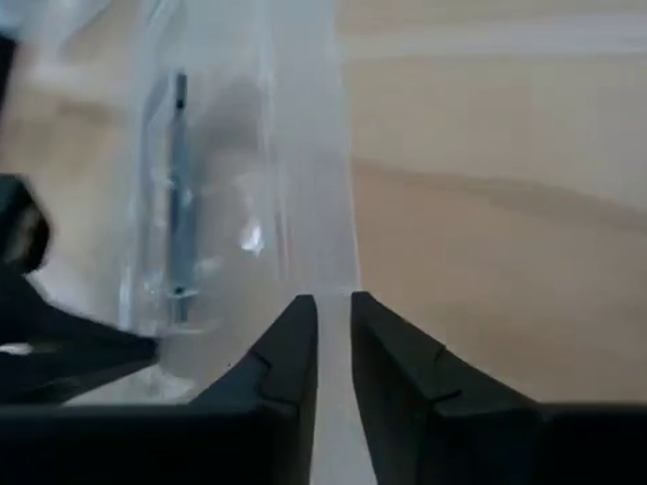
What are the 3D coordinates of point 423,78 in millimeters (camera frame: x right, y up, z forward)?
(35, 58, 158)

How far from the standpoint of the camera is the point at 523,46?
137 mm

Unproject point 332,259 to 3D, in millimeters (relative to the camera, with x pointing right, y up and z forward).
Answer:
(3, -7, 177)

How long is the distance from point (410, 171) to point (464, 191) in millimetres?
22

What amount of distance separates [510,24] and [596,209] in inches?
2.52

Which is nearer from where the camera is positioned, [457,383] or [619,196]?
[457,383]

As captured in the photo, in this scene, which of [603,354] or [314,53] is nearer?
[603,354]

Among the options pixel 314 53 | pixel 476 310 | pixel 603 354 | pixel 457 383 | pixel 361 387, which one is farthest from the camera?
pixel 314 53

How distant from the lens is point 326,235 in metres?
0.179

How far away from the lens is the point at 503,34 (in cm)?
14.1

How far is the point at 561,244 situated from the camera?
125 millimetres

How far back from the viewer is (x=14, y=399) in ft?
0.544

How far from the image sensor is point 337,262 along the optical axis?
0.571ft

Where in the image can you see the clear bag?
(310, 189)

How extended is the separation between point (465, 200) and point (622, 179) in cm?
4.1

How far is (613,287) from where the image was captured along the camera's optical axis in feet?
0.380

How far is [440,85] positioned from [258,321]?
0.123m

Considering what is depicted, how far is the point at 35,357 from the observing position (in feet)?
0.566
